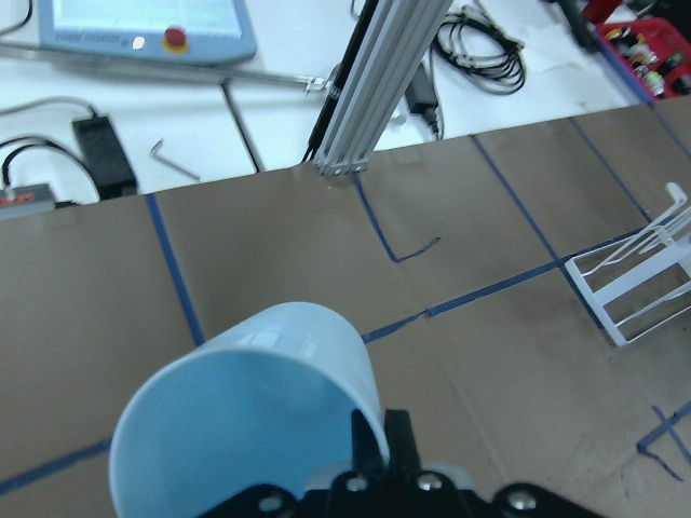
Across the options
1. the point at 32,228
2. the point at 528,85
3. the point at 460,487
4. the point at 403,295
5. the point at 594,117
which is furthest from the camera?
the point at 528,85

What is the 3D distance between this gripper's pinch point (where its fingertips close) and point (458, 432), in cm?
39.9

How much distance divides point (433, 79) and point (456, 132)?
0.418ft

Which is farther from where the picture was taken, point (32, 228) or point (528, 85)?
point (528, 85)

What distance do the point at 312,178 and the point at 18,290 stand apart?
33.6cm

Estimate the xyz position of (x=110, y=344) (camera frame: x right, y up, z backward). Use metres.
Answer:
(-0.219, -0.077, -0.461)

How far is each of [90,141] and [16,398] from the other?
1.081ft

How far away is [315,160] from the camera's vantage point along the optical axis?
62.8 cm

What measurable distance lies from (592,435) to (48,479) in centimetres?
55.1

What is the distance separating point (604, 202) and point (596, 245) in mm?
100

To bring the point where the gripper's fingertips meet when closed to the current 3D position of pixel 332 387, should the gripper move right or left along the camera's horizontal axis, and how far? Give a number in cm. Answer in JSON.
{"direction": "left", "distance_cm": 1.9}

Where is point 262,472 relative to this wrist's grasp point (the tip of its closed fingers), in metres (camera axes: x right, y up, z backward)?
(-0.045, -0.022, -0.029)

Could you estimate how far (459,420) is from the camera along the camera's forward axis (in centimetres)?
53.3

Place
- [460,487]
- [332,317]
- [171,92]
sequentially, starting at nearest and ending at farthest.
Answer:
[460,487] < [332,317] < [171,92]

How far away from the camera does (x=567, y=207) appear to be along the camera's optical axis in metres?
0.764

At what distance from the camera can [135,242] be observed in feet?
1.696

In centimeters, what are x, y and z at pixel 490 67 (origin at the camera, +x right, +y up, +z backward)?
(28.6, 38.9, -100.4)

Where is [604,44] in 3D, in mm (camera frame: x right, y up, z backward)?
(594, 503, -1160)

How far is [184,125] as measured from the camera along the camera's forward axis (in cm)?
70.4

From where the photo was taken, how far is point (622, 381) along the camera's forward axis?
24.84 inches

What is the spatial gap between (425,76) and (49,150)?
0.610m

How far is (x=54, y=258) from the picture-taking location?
0.483 m

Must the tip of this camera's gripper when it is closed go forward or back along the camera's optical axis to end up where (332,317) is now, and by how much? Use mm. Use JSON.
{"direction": "forward", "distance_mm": 46}

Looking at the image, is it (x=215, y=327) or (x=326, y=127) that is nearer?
(x=215, y=327)

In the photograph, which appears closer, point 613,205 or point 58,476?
point 58,476

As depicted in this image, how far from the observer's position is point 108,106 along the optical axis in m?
0.681

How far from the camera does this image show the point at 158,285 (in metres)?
0.502
